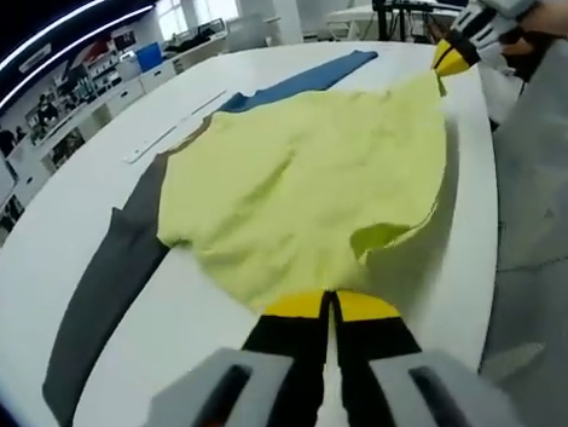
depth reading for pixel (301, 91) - 0.438 m.
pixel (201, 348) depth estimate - 0.174 m.
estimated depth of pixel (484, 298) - 0.133 m.
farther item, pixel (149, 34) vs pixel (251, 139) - Pixel (149, 34).
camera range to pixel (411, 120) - 0.258 m.
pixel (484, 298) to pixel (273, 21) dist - 3.964 m.
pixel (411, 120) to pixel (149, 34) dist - 7.750 m.
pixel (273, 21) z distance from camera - 2.909 m.
